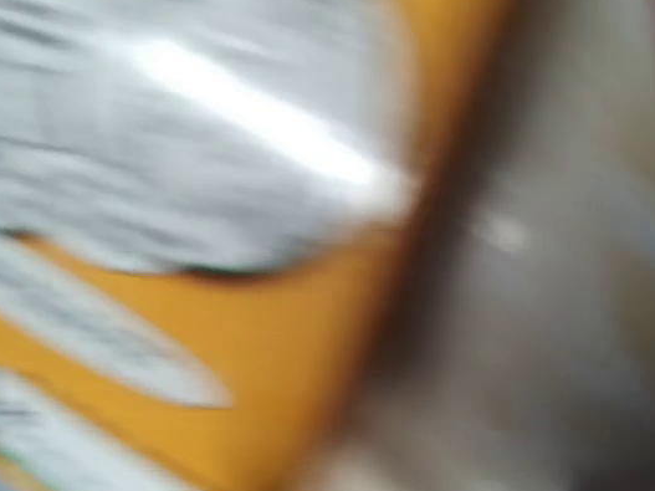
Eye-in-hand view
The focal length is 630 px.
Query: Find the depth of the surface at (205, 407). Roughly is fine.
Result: 0.10 m
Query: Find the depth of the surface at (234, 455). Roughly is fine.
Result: 0.10 m
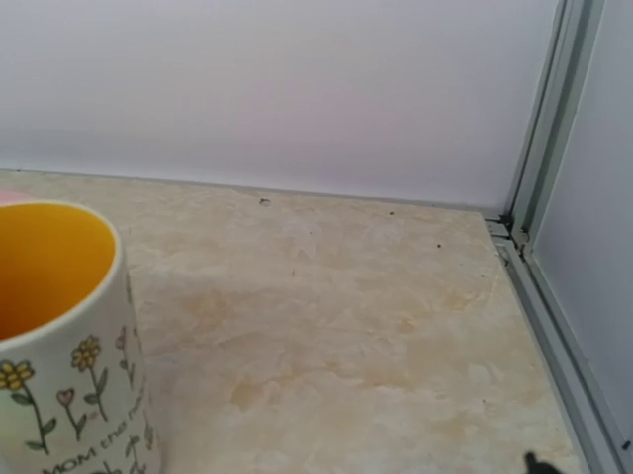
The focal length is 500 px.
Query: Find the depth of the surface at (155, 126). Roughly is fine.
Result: 0.48 m
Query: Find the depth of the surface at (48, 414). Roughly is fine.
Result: 0.14 m
